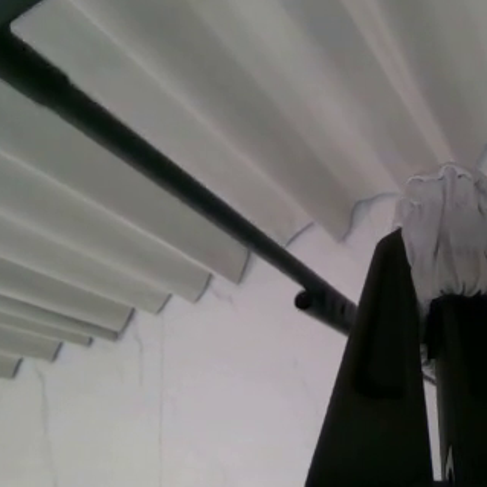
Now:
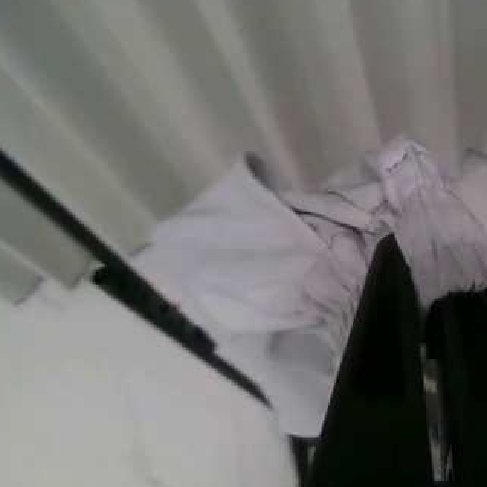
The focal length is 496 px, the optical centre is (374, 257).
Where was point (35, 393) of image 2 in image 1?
[224, 382]
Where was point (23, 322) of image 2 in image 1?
[203, 318]
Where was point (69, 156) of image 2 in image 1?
[224, 161]
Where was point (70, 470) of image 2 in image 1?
[266, 453]
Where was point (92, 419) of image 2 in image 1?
[277, 405]
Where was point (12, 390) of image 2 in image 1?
[205, 380]
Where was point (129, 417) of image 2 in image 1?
[309, 403]
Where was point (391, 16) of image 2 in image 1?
out of view
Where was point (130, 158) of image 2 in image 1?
[279, 153]
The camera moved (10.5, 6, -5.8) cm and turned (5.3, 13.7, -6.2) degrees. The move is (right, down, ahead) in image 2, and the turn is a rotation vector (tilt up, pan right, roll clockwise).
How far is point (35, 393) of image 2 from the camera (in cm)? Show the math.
Match in image 1: (224, 382)
Lens distortion: small
Corrected for the turn = (224, 382) rotated by (-5.3, -13.7, 6.2) degrees = (57, 423)
Parallax in y = 423 − 393 = 30 px
Pixels from centre = 423 − 257 = 166 px
Depth = (focal length × move down − pixels from centre × move ahead) ÷ parallax = (496 × 6 − 166 × (-5.8)) ÷ 30 = (2976 − (-962.8)) ÷ 30 = 3938.8 ÷ 30 = 131.3 cm
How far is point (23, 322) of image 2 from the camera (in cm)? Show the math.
Match in image 1: (203, 318)
Lens distortion: too large to triangulate
Depth by eye ≈ 144.7 cm
